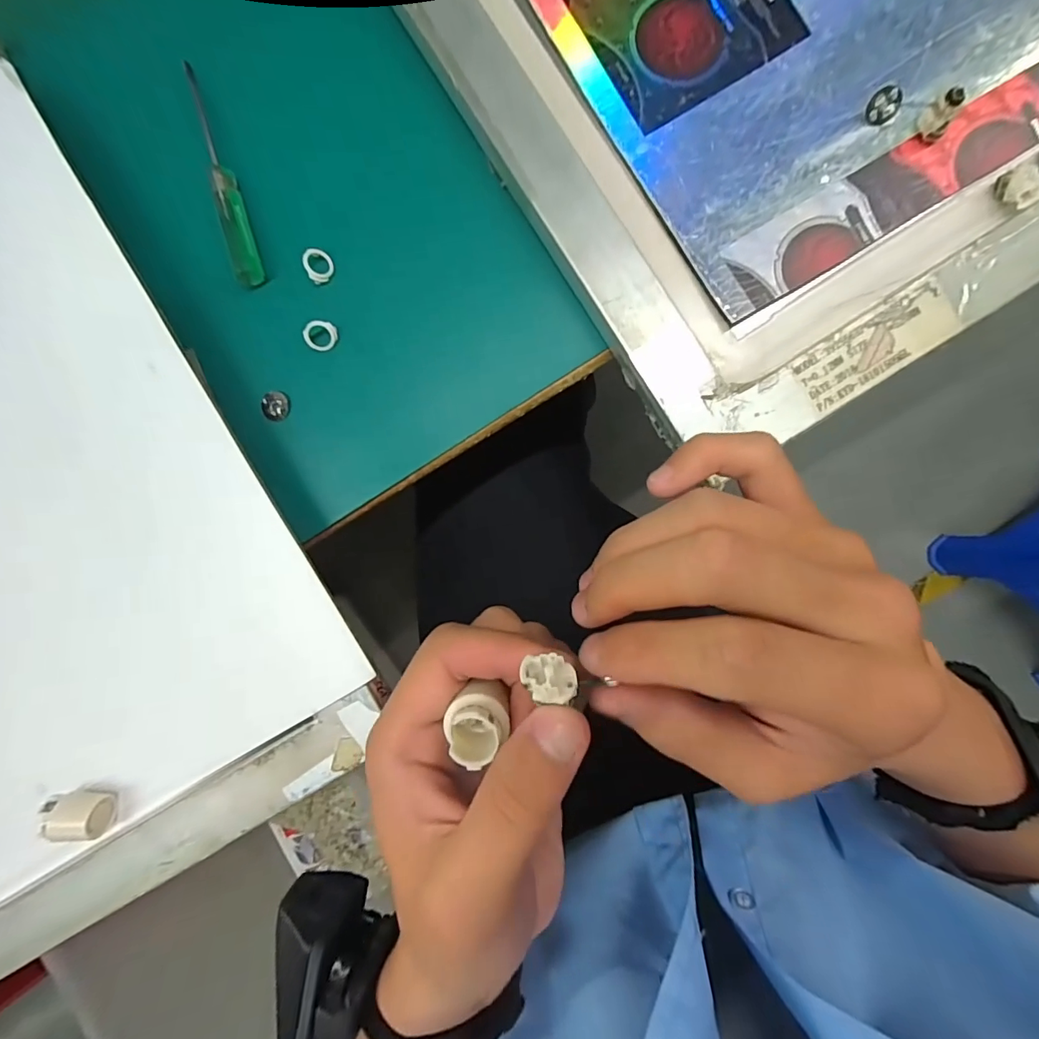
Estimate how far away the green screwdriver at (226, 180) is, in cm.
24.3
